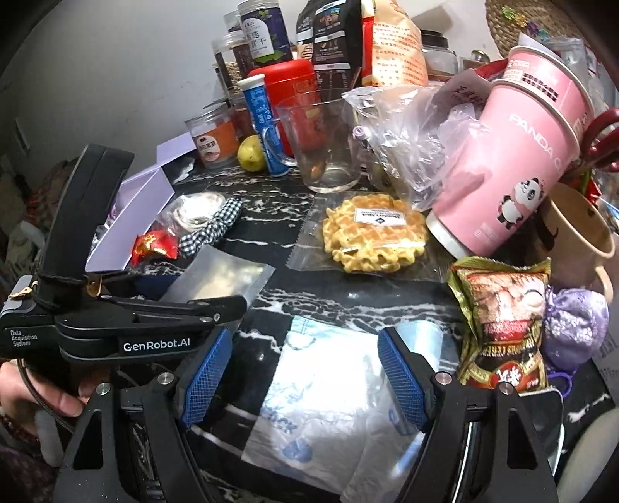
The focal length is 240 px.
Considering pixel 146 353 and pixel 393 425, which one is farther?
pixel 393 425

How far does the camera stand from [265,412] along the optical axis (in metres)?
0.134

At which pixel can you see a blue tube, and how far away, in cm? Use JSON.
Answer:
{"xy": [263, 128], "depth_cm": 26.1}

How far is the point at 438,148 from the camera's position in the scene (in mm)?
142

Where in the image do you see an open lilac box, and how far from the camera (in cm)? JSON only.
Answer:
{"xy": [128, 220], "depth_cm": 27.7}

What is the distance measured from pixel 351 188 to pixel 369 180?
26 millimetres

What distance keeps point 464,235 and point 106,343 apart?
210 millimetres

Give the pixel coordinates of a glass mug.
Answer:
(320, 142)

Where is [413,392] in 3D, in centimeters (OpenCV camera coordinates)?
(3.9, 4.6, 6.9)

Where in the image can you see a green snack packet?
(507, 325)

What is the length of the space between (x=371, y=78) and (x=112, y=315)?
0.963 feet

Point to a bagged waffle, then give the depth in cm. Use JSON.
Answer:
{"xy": [375, 231], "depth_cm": 17.5}

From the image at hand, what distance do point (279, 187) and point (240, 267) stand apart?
0.452 feet

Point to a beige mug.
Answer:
(572,240)

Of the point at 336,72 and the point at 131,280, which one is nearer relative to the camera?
the point at 131,280

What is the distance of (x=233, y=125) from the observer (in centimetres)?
36.7

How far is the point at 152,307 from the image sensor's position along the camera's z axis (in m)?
0.106

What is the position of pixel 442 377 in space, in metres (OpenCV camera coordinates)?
(0.050, 0.041, 0.069)

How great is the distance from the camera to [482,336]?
0.106m

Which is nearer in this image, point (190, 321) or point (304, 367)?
point (190, 321)

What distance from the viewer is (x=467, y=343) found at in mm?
124

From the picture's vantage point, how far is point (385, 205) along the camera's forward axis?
0.196 meters

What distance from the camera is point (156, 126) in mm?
574
